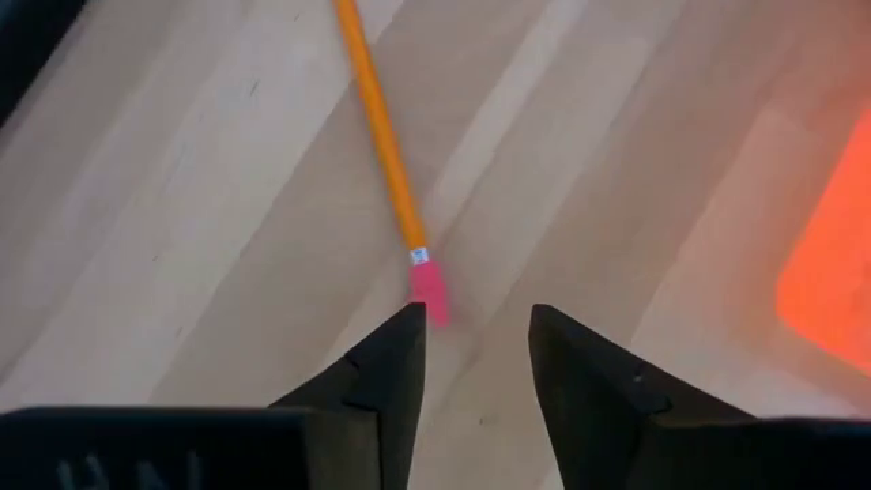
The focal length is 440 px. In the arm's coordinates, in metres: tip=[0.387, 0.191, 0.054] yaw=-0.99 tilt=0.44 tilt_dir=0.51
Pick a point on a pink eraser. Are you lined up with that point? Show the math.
Pink eraser: pixel (429, 291)
Spot straight below the gripper: (461, 313)
Error right in the image ~ -0.012 m
Error up in the image ~ 0.008 m
Image right, in the arm's axes = (cos(yaw), sin(yaw)) = (cos(-0.99), sin(-0.99)) = (0.549, -0.836)
Image up, in the arm's axes = (-sin(yaw), cos(yaw)) = (0.836, 0.549)
Move = error right * image right + error up * image up = -0.012 * (0.549, -0.836) + 0.008 * (0.836, 0.549) = (0.000, 0.014) m
Goal = tip + move = (0.387, 0.191) + (0.000, 0.014) = (0.387, 0.205) m
Distance to move = sqrt(0.000**2 + 0.014**2) = 0.014 m
Lined up (within 0.02 m)? 0.014 < 0.02, so yes
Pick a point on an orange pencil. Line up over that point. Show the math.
Orange pencil: pixel (384, 143)
Spot straight below the gripper: (461, 313)
Error right in the image ~ -0.030 m
Error up in the image ~ 0.062 m
Image right, in the arm's axes = (cos(yaw), sin(yaw)) = (cos(-0.99), sin(-0.99)) = (0.549, -0.836)
Image up, in the arm's axes = (-sin(yaw), cos(yaw)) = (0.836, 0.549)
Move = error right * image right + error up * image up = -0.030 * (0.549, -0.836) + 0.062 * (0.836, 0.549) = (0.035, 0.059) m
Goal = tip + move = (0.387, 0.191) + (0.035, 0.059) = (0.422, 0.250) m
Distance to move = sqrt(0.035**2 + 0.059**2) = 0.069 m
Lined up before the move (within 0.02 m)? 0.069 >= 0.02, so no
